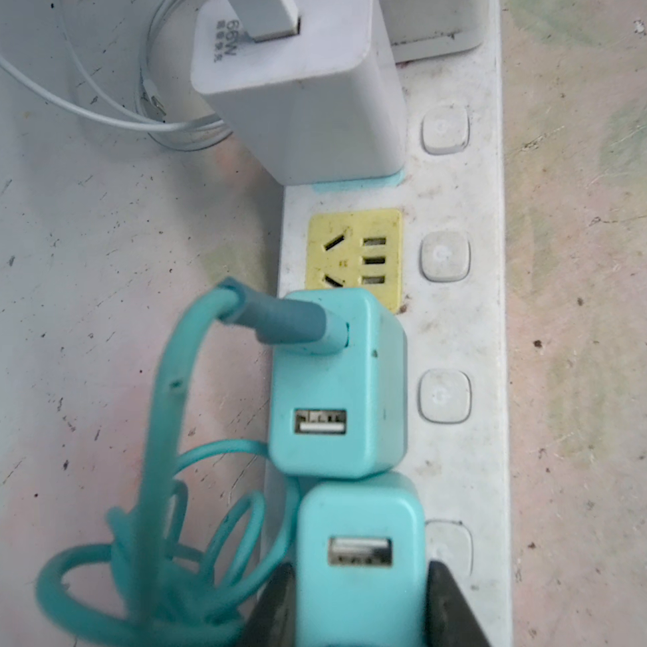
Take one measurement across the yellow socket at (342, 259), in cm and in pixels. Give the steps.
True span ≈ 3.1 cm
Edge pixels: (306, 259), (402, 260)
Span in the image = √((402 - 306)² + (260 - 259)²) = 96 px
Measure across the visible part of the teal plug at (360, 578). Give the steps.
True span ≈ 2.2 cm
Edge pixels: (297, 578), (426, 578)
Span in the image = 426 - 297 = 129 px
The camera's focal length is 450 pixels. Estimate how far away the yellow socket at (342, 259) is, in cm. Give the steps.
Depth = focal length · true span / span in the image = 450 · 3.1 / 96 = 14.5 cm
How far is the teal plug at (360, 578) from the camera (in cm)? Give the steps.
Depth = focal length · true span / span in the image = 450 · 2.2 / 129 = 7.7 cm
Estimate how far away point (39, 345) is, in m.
0.210
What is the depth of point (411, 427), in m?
0.127
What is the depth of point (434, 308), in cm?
13.3
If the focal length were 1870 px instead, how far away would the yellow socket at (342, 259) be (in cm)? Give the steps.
Depth = focal length · true span / span in the image = 1870 · 3.1 / 96 = 60.4 cm
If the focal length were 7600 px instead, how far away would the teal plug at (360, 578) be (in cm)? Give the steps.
Depth = focal length · true span / span in the image = 7600 · 2.2 / 129 = 129.6 cm
